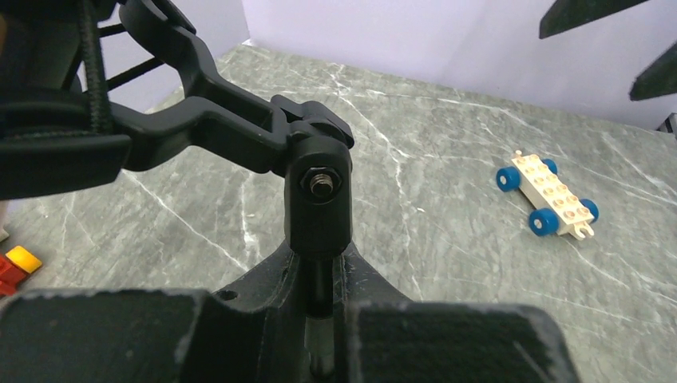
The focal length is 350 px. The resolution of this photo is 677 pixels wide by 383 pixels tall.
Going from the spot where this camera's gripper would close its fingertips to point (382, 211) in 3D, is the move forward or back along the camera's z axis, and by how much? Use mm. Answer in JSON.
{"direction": "forward", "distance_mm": 231}

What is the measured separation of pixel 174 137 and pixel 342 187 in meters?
0.040

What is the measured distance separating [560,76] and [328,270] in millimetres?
559

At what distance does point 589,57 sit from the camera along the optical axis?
0.477 m

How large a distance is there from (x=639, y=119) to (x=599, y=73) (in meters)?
0.097

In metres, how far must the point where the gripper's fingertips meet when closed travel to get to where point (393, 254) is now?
0.208

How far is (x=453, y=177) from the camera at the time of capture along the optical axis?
412 millimetres

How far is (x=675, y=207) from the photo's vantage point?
0.377 m

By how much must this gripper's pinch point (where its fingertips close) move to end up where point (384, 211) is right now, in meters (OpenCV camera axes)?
(0.057, 0.003, 0.231)

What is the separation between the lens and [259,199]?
395mm

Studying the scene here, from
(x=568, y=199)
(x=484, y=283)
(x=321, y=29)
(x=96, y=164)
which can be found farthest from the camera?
(x=321, y=29)

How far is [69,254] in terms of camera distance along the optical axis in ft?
1.149

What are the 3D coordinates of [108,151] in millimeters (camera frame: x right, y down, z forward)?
(-41, -8, 61)

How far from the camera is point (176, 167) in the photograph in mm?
431

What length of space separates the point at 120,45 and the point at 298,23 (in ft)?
0.969

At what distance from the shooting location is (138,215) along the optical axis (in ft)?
1.255

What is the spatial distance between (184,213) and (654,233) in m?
0.502

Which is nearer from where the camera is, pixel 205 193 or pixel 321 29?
pixel 205 193

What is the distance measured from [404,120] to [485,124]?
0.371 feet

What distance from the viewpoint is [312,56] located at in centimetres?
65.0

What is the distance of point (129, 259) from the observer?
0.345 metres

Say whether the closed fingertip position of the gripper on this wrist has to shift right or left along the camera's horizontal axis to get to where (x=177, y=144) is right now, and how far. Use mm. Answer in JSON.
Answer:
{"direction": "left", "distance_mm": 27}

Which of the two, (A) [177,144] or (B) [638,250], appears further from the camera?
(B) [638,250]

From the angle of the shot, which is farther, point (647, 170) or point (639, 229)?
point (647, 170)

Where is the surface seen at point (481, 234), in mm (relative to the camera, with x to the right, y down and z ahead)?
(150, 43, 357)

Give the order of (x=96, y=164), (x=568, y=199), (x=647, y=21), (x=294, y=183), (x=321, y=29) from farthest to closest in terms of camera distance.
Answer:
(x=321, y=29) → (x=647, y=21) → (x=568, y=199) → (x=294, y=183) → (x=96, y=164)

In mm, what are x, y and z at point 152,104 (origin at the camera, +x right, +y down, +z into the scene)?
(-282, -136, 520)
